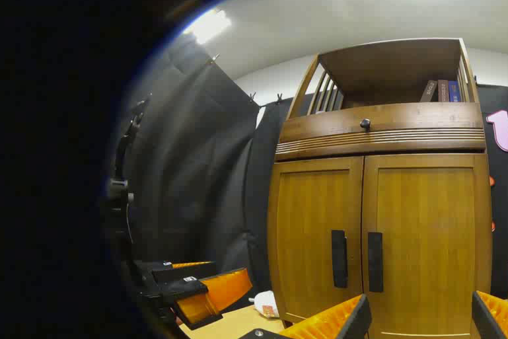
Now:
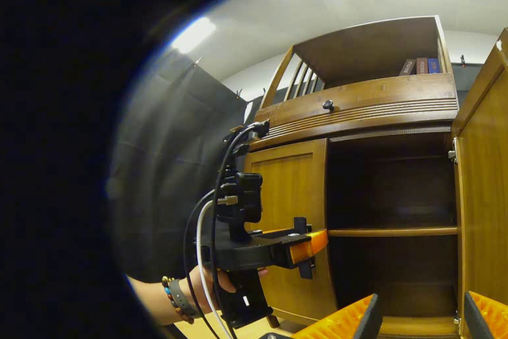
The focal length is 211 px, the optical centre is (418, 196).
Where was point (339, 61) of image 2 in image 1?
[361, 76]
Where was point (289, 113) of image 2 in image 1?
[321, 128]
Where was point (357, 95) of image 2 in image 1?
[392, 117]
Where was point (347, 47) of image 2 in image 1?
[372, 64]
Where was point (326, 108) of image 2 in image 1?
[362, 127]
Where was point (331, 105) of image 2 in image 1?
[368, 125]
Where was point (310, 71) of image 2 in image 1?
[331, 82]
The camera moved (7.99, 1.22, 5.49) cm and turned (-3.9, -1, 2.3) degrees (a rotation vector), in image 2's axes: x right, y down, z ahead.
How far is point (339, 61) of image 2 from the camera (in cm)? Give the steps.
In image 1: (361, 76)
Lens distortion: too large to triangulate
Estimated depth ≈ 73.5 cm
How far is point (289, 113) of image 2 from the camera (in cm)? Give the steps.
In image 1: (321, 128)
Lens distortion: too large to triangulate
Estimated depth ≈ 46.0 cm
